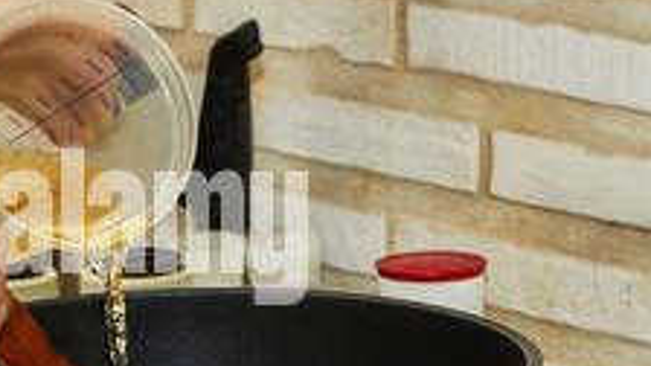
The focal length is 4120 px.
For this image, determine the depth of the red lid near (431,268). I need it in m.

I'd estimate 1.867 m.

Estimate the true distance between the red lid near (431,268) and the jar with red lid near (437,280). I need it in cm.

About 1.3 cm.

